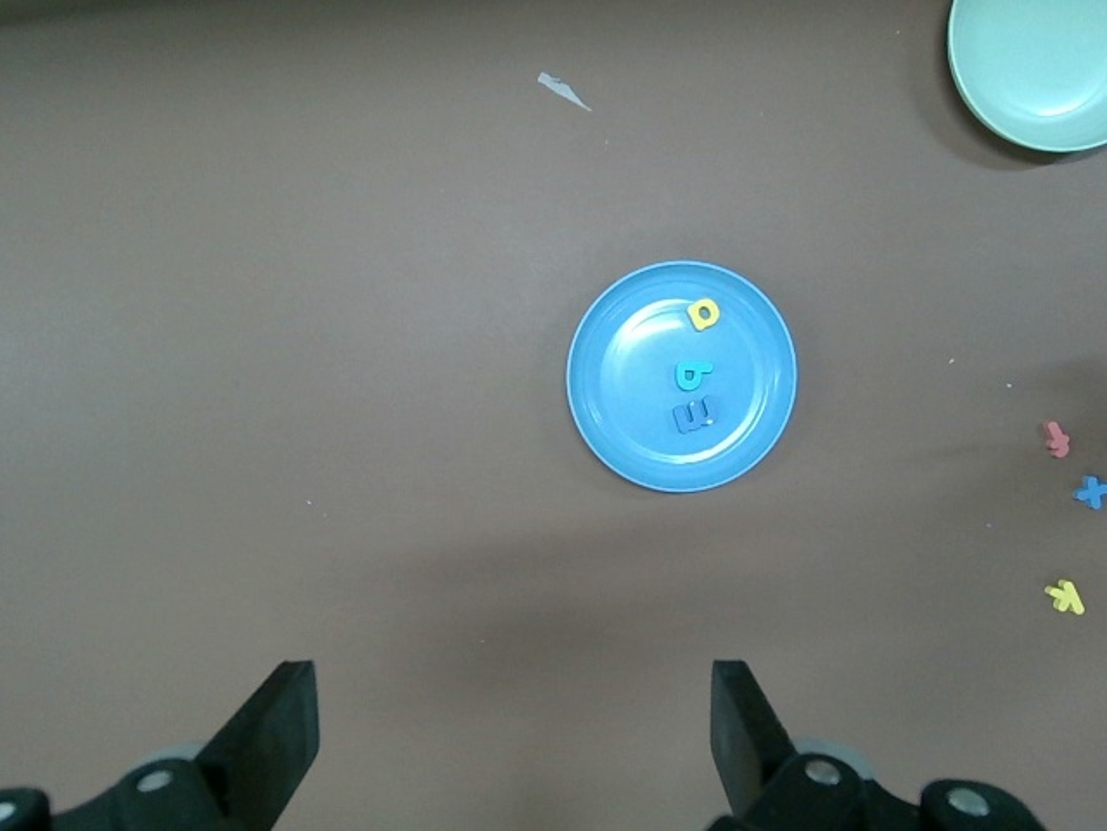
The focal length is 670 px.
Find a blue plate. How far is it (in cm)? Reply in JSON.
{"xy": [682, 402], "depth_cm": 58.7}
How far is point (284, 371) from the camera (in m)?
0.595
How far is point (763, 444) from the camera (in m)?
0.580
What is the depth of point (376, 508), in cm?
60.3
